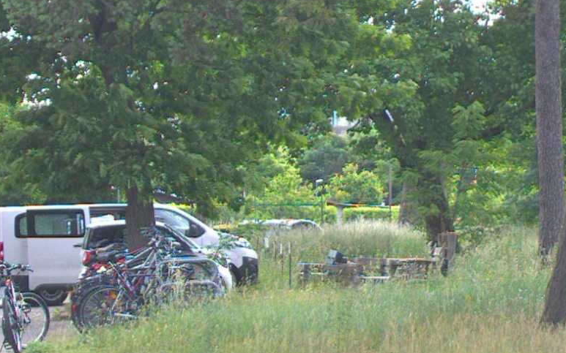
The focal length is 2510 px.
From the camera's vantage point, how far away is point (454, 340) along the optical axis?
900 inches

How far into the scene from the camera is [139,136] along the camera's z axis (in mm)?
36748

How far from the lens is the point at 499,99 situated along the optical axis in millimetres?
63867

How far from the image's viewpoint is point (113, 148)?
125ft

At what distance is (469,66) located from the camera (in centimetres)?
5913

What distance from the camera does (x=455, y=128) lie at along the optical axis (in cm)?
6059
